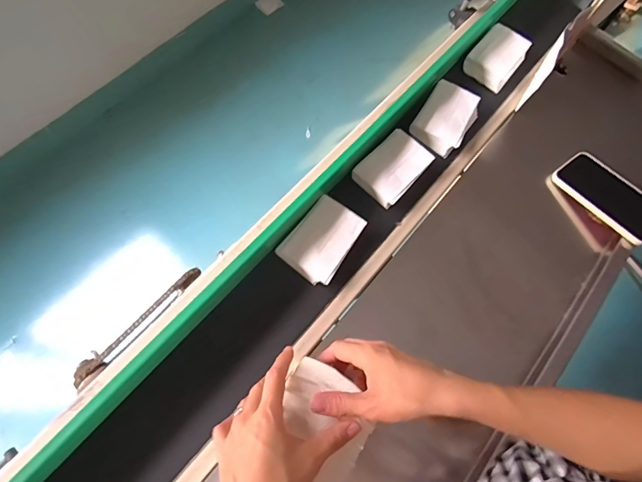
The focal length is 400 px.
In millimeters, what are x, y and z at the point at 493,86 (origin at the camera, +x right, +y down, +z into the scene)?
(286, -257, 659)

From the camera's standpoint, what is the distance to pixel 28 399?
5.362 feet

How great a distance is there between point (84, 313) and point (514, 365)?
194.4 cm

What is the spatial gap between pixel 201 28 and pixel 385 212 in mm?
2104

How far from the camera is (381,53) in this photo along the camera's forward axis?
7.061 ft

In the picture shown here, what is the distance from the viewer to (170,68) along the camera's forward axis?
2115mm

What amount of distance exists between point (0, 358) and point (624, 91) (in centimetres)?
213.9

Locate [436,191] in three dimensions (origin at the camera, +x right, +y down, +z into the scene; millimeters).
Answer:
(170, -74, 584)

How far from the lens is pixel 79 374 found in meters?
0.512

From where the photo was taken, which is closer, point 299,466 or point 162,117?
point 299,466

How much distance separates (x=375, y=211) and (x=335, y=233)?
86 millimetres

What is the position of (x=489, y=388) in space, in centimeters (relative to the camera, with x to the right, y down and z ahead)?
(15.1, 13.3, 35.6)

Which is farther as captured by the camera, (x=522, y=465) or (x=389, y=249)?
(x=389, y=249)

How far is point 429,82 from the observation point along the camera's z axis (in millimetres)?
620

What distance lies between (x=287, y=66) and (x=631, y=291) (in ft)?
5.705

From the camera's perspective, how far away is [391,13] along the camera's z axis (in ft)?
6.985

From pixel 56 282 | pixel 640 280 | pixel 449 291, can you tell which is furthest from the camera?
pixel 56 282

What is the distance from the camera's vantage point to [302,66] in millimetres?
1843

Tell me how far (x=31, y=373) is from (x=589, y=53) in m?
2.141

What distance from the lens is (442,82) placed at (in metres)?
0.633

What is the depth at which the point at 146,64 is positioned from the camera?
2.011 m

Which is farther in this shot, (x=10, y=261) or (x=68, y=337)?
(x=68, y=337)

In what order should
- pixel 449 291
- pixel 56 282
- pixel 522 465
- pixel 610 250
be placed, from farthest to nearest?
1. pixel 56 282
2. pixel 610 250
3. pixel 449 291
4. pixel 522 465
